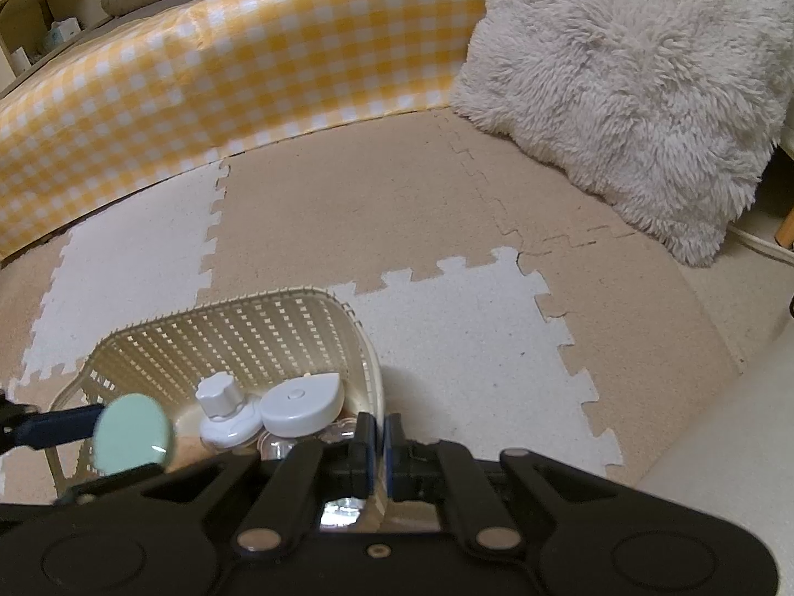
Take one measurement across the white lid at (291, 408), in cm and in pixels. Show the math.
Physical size ≈ 5.2 cm
Edges: (262, 415), (344, 397)
Apparent size = √((344 - 262)² + (415 - 397)²) = 84 px
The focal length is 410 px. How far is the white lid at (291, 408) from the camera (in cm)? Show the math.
Depth = focal length × physical size / apparent size = 410 × 5.2 / 84 = 25.4 cm
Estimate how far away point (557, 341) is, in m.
0.282
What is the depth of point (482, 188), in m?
0.387
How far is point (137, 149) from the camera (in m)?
0.448
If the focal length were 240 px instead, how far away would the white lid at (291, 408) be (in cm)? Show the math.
Depth = focal length × physical size / apparent size = 240 × 5.2 / 84 = 14.9 cm
